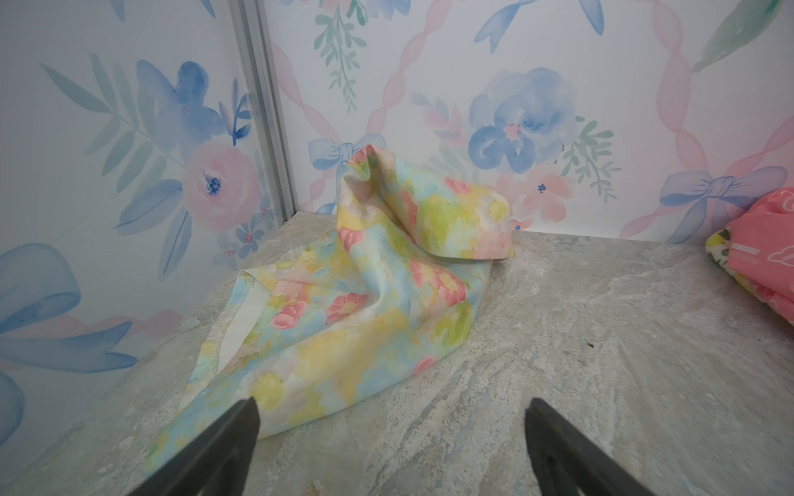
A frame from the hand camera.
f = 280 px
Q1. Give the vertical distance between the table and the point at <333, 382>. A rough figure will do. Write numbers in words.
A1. four centimetres

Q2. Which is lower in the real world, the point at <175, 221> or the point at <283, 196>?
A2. the point at <283, 196>

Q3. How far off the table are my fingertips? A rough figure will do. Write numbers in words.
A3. twelve centimetres

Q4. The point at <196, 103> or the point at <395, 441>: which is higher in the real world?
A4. the point at <196, 103>

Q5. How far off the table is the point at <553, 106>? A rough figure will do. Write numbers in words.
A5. seventeen centimetres

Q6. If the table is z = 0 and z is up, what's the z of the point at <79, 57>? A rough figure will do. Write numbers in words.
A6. twenty-two centimetres

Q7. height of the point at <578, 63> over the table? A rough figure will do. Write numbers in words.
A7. twenty-two centimetres

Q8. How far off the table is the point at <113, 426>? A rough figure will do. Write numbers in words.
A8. zero centimetres

